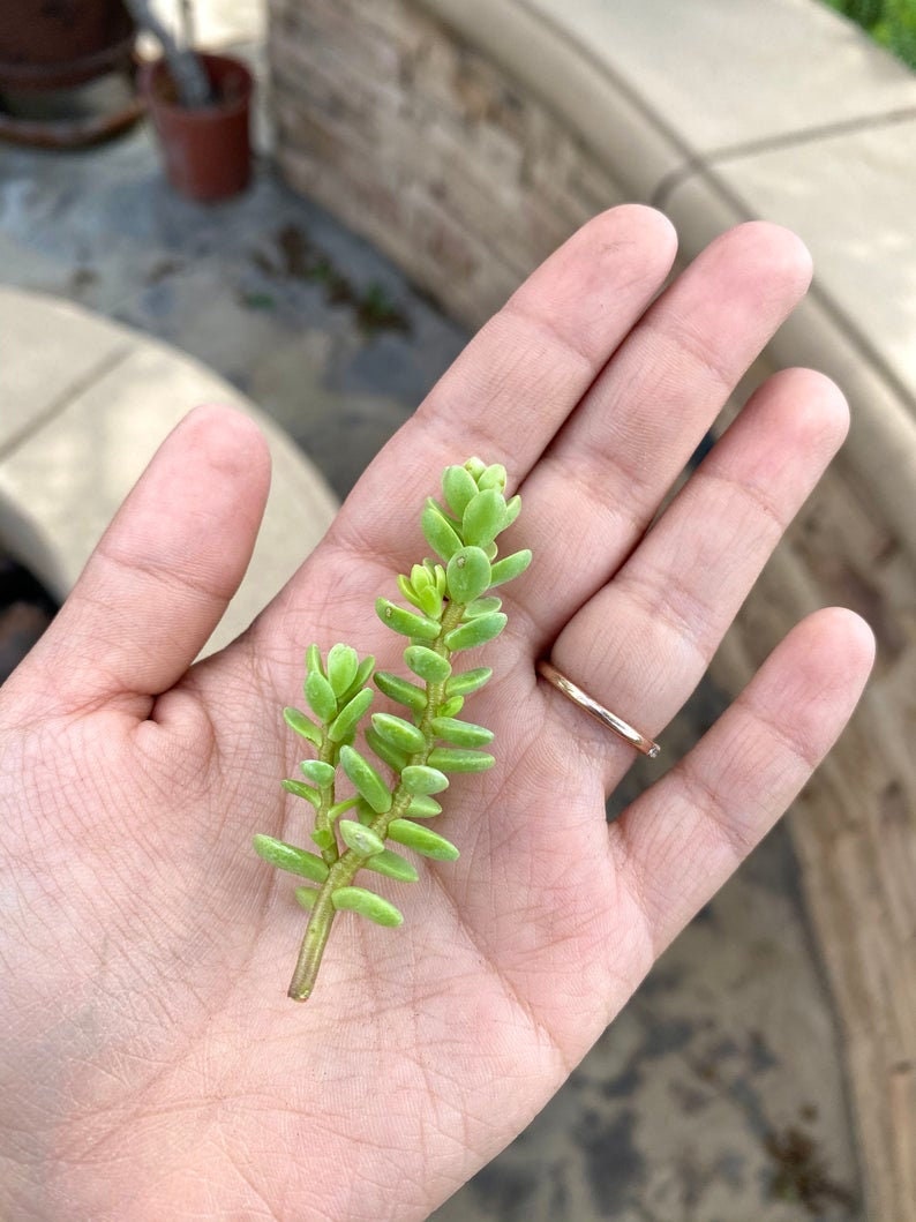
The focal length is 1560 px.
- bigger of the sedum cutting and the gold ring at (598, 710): The sedum cutting.
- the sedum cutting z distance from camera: 21.7 cm.
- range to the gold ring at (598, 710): 24.5 cm.
